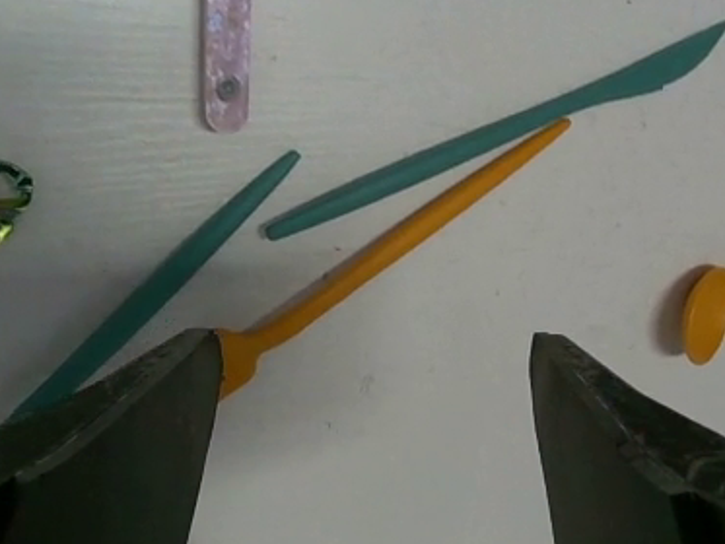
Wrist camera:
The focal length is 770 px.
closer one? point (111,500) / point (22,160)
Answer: point (111,500)
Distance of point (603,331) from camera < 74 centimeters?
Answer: yep
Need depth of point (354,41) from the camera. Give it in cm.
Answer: approximately 21.9 centimeters
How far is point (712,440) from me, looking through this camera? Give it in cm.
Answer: approximately 9.0 centimeters
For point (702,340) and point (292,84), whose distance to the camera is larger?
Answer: point (702,340)
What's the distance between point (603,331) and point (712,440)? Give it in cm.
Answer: approximately 22.4 centimeters
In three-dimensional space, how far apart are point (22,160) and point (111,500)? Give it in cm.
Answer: approximately 12.3 centimeters
